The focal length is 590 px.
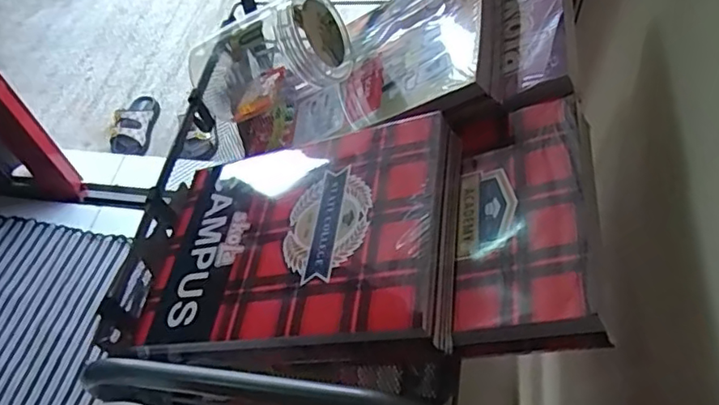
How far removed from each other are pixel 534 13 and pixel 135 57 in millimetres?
1608

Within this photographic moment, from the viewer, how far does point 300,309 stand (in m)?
0.385

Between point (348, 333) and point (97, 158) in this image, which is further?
point (97, 158)

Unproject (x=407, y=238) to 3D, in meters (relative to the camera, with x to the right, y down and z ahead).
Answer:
(0.031, 0.023, 0.381)

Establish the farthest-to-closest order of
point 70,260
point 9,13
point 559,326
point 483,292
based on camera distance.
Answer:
point 9,13 > point 70,260 > point 483,292 > point 559,326

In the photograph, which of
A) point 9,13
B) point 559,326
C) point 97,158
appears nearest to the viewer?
point 559,326

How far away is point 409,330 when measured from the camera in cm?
34.8

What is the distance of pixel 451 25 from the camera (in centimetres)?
46.8

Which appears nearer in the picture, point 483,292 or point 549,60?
point 483,292

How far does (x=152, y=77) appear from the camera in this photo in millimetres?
1748

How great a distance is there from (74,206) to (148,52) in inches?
27.24

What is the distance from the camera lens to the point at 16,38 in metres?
2.002

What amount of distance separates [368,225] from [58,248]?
117.9 cm

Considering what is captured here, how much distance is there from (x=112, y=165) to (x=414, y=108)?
3.955ft

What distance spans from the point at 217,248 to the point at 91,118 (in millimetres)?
1429

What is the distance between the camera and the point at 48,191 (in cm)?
144.7

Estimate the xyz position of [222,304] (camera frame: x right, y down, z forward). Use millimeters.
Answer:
(-98, 73, 423)

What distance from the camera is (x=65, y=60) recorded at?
1.847 m

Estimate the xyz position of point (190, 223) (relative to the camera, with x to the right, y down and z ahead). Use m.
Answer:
(-0.140, 0.018, 0.491)

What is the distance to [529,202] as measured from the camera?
385 millimetres

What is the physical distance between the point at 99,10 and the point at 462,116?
191.2 centimetres

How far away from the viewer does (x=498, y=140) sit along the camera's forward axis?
436 mm

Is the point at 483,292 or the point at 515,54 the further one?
the point at 515,54
